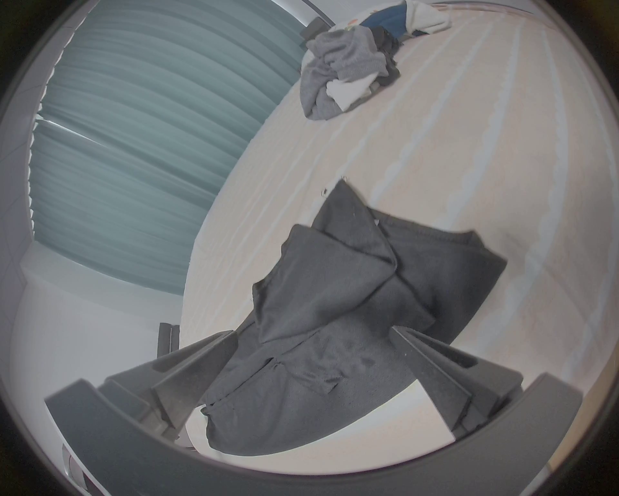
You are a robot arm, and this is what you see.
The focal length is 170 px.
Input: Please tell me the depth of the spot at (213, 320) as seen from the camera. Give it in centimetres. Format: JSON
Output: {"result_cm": 39.0}
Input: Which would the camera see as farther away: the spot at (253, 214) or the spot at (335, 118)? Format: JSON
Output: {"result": "spot at (253, 214)"}
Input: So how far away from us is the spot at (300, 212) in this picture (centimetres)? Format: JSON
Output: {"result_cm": 25.1}
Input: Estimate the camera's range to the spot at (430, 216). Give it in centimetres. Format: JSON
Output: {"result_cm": 12.1}
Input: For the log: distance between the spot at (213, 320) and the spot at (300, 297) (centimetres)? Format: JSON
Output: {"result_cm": 35.7}
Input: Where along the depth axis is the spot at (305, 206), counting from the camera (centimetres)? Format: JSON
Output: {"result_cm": 24.8}
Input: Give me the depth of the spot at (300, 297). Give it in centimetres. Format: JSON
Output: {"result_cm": 17.5}
